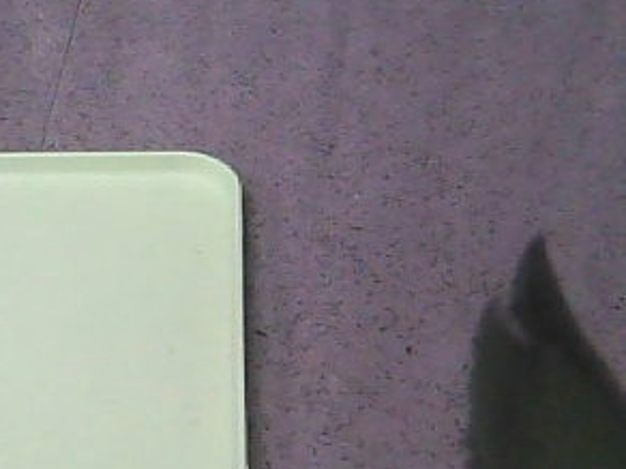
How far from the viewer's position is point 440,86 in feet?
2.143

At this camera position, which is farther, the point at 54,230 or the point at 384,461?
the point at 54,230

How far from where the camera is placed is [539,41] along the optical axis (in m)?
0.696

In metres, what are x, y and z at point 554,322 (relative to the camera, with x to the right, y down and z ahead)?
(0.025, 0.009, 0.119)

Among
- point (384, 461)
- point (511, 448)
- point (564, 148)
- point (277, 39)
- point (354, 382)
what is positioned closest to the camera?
point (511, 448)

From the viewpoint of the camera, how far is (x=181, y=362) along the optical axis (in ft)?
1.528

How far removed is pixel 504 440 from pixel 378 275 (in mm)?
412

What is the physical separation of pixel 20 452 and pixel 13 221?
144mm

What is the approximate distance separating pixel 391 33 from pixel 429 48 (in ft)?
0.098

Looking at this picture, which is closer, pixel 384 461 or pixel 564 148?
pixel 384 461

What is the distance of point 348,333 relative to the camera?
49.0cm

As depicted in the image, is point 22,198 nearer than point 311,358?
No

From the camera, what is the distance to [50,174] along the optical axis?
561mm

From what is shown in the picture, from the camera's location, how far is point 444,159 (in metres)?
0.595

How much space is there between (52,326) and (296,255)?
0.126 metres

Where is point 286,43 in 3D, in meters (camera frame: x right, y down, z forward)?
(-0.017, -0.125, 0.688)

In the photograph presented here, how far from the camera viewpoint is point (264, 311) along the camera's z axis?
49.7 centimetres

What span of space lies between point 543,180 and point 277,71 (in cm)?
17.9

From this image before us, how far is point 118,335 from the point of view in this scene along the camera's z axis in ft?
1.556

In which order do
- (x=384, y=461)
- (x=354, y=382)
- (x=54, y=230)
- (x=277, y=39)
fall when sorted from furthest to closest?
(x=277, y=39), (x=54, y=230), (x=354, y=382), (x=384, y=461)

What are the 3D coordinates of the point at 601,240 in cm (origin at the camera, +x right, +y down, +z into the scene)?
(13.9, 0.2, 54.7)

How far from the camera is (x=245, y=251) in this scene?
1.727ft

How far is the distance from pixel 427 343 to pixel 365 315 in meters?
0.030
